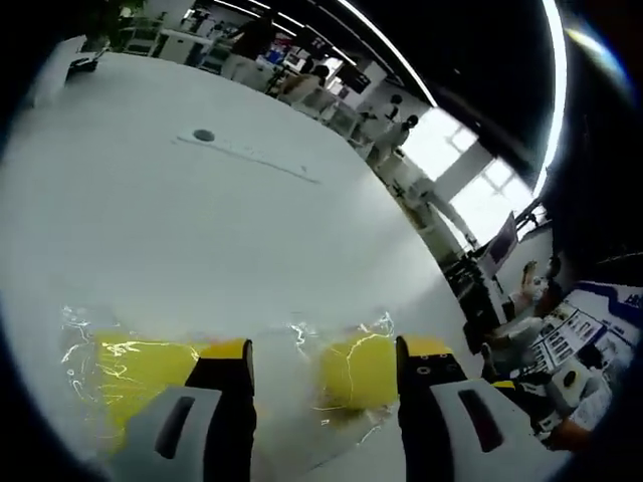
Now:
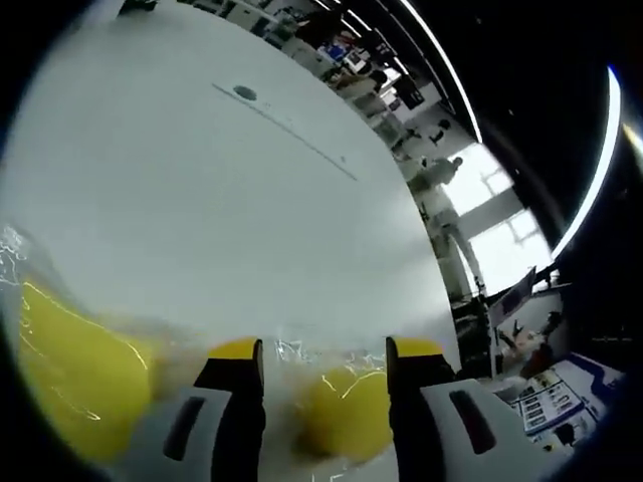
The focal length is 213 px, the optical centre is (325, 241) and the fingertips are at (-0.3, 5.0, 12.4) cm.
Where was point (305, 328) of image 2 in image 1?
[307, 313]
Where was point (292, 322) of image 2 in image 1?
[295, 310]
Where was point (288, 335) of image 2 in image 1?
[297, 321]
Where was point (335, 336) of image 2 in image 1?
[335, 316]
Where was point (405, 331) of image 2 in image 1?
[398, 302]
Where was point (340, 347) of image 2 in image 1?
[344, 324]
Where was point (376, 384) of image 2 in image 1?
[377, 343]
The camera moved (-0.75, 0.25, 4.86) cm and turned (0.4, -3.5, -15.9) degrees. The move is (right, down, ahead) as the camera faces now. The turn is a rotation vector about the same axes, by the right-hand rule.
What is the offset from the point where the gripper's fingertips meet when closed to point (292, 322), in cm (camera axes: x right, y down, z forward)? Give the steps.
Match in image 1: (295, 310)
Lens distortion: too large to triangulate
Depth by eye ~ 15.1 cm
Right of the camera ~ -2.5 cm
Down from the camera ~ 6.2 cm
From the fingertips = (right, down, depth) - fingertips = (-2.5, 6.2, 15.1) - (-0.3, 5.0, 12.4) = (-2.2, 1.2, 2.7) cm
If I closed now, would that point be between the fingertips? no
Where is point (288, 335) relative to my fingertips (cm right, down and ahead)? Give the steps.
Match in image 1: (297, 321)
Lens distortion: too large to triangulate
Depth by eye ~ 14.3 cm
Right of the camera ~ -2.7 cm
Down from the camera ~ 6.9 cm
From the fingertips = (right, down, depth) - fingertips = (-2.7, 6.9, 14.3) - (-0.3, 5.0, 12.4) = (-2.4, 1.9, 1.9) cm
If I closed now, would that point be between the fingertips? no
